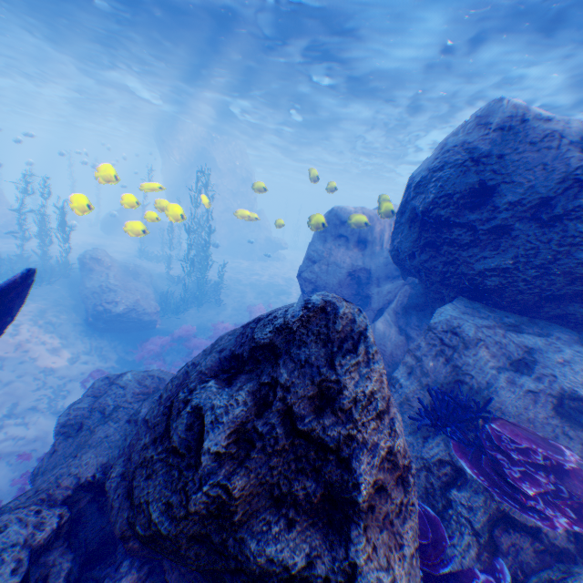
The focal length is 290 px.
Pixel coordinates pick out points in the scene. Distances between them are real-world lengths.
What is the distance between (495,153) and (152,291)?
1828cm

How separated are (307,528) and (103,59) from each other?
24.7 metres

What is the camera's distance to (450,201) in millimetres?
5555

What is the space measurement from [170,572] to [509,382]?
5046 mm

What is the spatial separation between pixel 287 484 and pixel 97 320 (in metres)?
15.4

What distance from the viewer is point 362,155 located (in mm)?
29578

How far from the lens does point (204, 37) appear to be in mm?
13125

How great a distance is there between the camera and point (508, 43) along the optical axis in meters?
10.0

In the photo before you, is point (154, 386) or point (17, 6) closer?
point (154, 386)

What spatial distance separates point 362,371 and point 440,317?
3678 mm

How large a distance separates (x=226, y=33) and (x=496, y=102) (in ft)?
40.4

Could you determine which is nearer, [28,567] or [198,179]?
[28,567]

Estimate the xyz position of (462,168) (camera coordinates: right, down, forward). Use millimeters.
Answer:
(3124, -2258, 5332)

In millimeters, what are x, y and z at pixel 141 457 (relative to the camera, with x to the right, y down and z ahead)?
(-1326, 1471, 2580)

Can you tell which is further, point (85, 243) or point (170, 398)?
point (85, 243)

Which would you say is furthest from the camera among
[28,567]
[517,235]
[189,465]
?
[517,235]

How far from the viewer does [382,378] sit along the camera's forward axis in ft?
8.05

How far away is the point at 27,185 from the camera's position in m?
16.7

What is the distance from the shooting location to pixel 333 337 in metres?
2.43

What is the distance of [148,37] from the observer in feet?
45.9

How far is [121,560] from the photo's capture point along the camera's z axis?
3.44 meters

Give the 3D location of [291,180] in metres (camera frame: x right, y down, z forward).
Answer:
(-0.10, -24.28, 63.94)

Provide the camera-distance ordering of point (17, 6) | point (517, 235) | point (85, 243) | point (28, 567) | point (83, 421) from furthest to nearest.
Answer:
point (85, 243)
point (17, 6)
point (83, 421)
point (517, 235)
point (28, 567)
